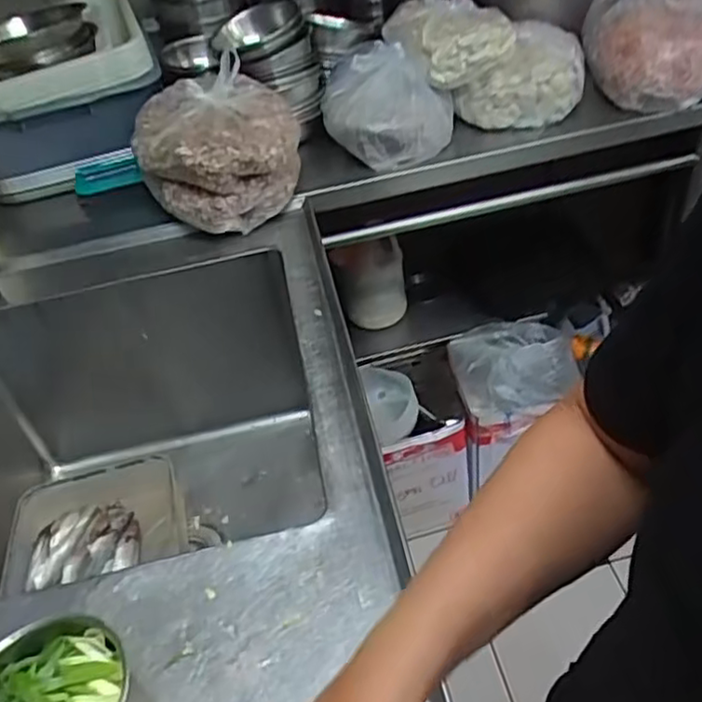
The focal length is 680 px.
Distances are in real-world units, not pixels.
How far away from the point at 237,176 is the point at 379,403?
56.9 cm

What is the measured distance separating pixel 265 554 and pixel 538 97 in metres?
0.866

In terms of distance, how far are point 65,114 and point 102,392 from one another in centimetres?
47.2

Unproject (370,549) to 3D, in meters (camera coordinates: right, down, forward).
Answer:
(0.017, 0.182, 0.621)

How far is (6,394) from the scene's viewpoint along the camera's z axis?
1.069 metres

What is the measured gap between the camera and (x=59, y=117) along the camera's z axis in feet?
3.745

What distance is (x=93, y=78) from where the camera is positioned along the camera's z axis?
3.770 feet

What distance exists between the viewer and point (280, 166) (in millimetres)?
1018

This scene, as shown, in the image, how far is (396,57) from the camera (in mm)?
1122

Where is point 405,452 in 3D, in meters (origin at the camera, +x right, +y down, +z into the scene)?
(0.105, 0.195, 1.311)

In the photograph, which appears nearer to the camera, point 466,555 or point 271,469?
point 466,555

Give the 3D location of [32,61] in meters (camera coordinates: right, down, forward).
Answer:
(-0.577, -0.523, 1.229)

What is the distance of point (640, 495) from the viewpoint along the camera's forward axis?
420 millimetres

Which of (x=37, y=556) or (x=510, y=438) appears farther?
(x=510, y=438)

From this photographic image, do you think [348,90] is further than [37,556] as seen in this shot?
Yes

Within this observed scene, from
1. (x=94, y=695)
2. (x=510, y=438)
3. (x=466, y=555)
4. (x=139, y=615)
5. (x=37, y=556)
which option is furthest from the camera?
(x=510, y=438)

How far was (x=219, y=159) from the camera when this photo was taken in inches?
37.93

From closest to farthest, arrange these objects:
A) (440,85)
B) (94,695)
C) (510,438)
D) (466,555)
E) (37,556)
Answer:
(466,555)
(94,695)
(37,556)
(440,85)
(510,438)

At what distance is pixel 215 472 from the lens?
1.133 meters

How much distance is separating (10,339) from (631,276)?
1.463 meters

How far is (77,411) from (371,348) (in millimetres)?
642

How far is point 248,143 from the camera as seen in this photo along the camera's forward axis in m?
0.985

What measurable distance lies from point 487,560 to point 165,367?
849 mm
